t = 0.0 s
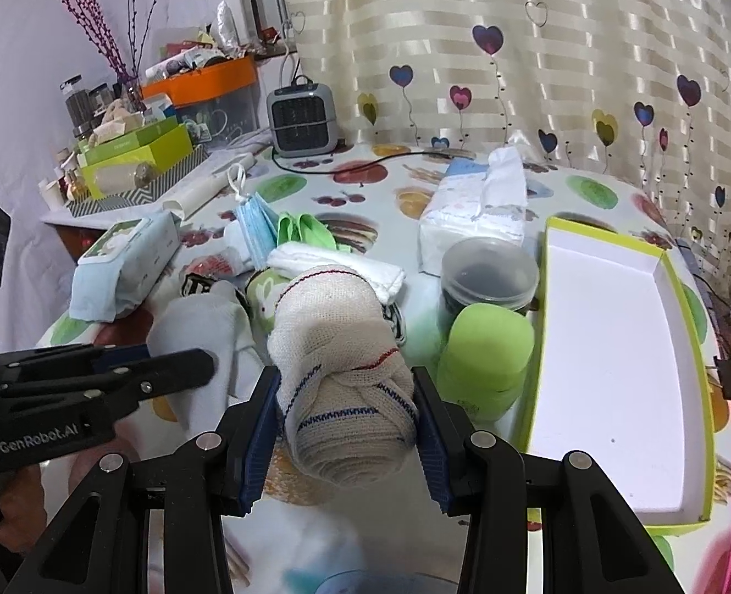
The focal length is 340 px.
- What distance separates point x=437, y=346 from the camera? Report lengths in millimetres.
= 248
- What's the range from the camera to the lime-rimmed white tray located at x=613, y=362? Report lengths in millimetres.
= 212
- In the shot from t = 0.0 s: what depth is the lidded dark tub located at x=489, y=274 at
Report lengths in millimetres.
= 213
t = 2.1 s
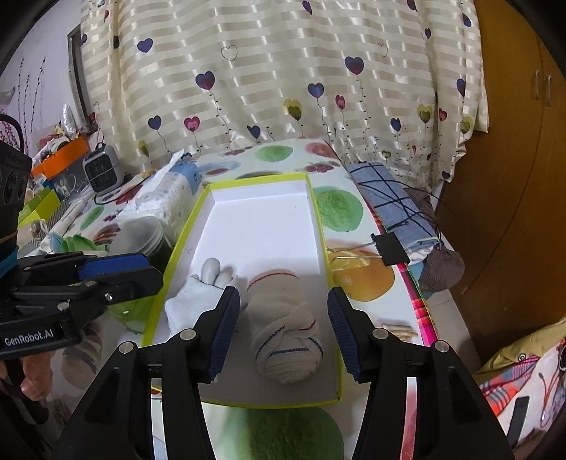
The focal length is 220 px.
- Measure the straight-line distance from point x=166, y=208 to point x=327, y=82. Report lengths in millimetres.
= 553
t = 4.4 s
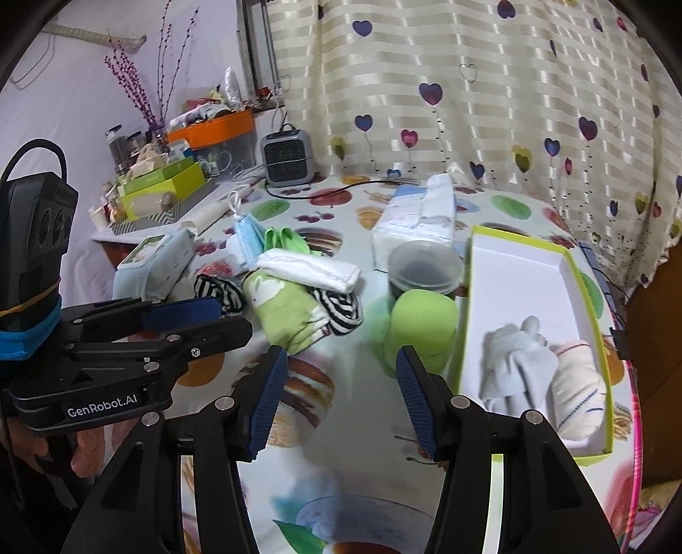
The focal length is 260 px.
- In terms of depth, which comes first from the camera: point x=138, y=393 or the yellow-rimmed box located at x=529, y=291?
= point x=138, y=393
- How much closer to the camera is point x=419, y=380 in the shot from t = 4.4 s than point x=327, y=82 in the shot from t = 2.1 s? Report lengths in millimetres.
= 407
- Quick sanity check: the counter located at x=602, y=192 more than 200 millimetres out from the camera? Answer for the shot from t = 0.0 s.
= Yes.
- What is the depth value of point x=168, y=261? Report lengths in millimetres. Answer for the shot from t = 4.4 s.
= 319
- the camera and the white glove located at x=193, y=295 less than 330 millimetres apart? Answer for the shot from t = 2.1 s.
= Yes.
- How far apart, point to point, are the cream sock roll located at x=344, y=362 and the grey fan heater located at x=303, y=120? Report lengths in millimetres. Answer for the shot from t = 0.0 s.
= 543
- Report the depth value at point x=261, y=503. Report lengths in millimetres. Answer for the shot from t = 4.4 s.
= 134
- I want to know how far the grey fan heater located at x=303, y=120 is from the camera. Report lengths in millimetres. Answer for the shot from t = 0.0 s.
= 522
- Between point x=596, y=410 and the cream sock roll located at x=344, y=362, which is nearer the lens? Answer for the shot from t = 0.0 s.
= cream sock roll located at x=344, y=362
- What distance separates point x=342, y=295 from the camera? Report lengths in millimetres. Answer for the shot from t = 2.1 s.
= 106
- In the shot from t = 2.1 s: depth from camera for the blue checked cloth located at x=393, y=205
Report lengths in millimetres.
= 558
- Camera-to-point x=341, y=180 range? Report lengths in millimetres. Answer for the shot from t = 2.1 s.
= 338
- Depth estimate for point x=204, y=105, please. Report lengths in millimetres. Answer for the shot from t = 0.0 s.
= 643
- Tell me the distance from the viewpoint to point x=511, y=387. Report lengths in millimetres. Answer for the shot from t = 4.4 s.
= 141
